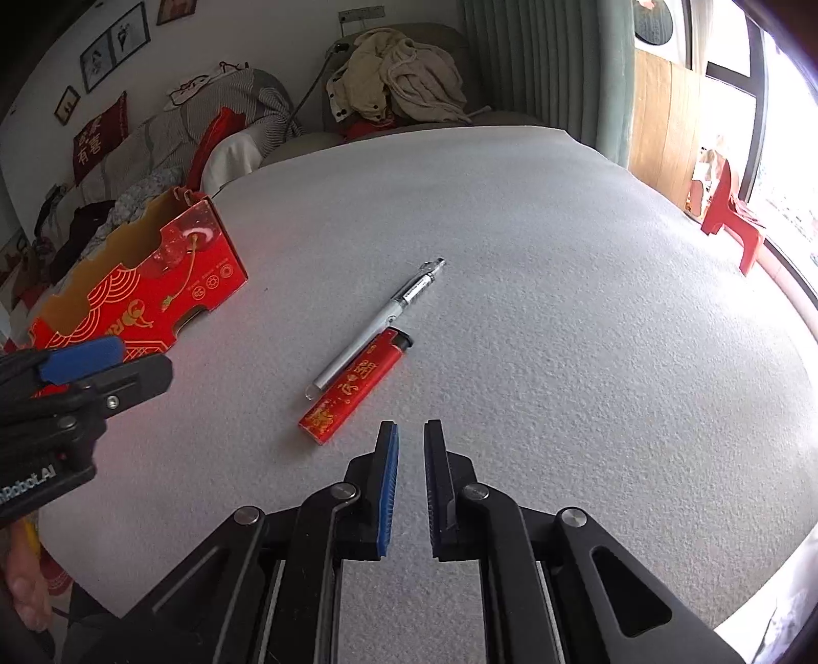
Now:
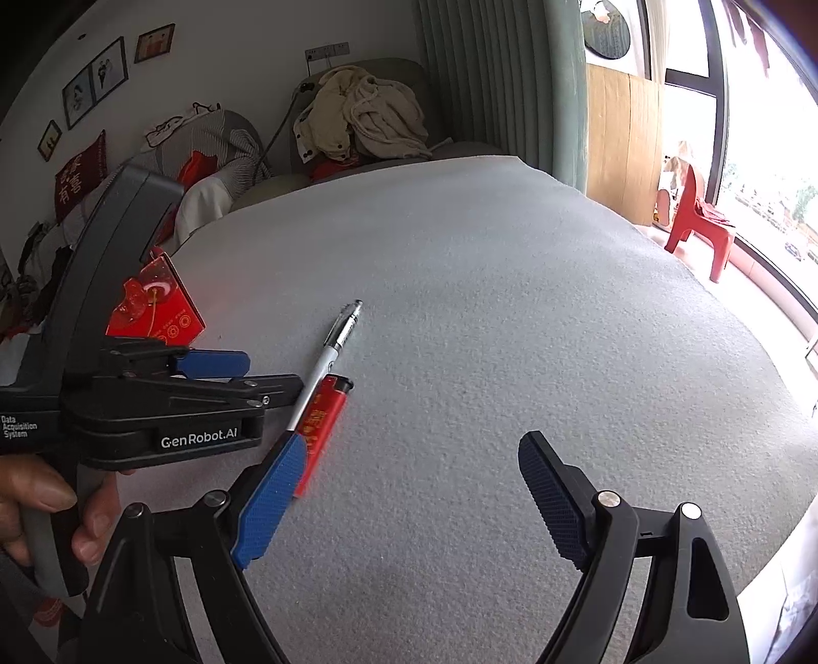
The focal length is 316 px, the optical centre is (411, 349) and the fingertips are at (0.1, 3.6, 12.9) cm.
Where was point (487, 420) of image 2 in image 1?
[572, 390]
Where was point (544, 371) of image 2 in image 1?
[620, 346]
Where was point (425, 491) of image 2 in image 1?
[516, 461]
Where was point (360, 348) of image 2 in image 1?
[434, 306]
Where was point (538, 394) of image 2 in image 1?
[616, 368]
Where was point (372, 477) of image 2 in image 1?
[458, 444]
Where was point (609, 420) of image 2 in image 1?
[677, 400]
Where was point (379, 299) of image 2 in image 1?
[448, 256]
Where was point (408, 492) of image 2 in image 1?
[498, 462]
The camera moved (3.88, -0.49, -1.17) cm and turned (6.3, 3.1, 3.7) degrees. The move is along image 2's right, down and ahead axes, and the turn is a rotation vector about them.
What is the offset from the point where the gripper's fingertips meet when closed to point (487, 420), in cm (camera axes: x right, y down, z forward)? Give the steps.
In image 1: (572, 390)
Lens distortion: too large to triangulate
Depth by eye ≈ 16.7 cm
Right of the camera ≈ 4.2 cm
Down from the camera ≈ 3.9 cm
Offset = (right, down, depth) - fingertips = (4.2, 3.9, 16.7) - (0.1, 3.6, 12.9) = (4.1, 0.3, 3.8) cm
Would the fingertips close on that exact spot? no
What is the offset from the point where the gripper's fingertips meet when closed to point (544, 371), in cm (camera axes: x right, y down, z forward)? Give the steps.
In image 1: (620, 346)
Lens distortion: too large to triangulate
Depth by eye ≈ 18.5 cm
Right of the camera ≈ 8.3 cm
Down from the camera ≈ 1.3 cm
Offset = (right, down, depth) - fingertips = (8.3, 1.3, 18.5) - (0.1, 3.6, 12.9) = (8.2, -2.3, 5.6) cm
Would the fingertips close on that exact spot? no
